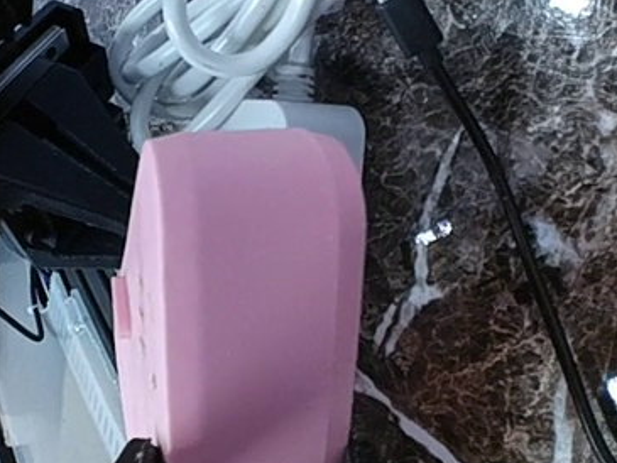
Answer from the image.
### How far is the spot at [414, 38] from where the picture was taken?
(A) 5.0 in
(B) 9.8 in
(A) 5.0 in

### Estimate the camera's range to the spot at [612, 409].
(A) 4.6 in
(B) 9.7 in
(A) 4.6 in

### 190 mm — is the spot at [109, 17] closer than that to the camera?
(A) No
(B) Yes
(A) No

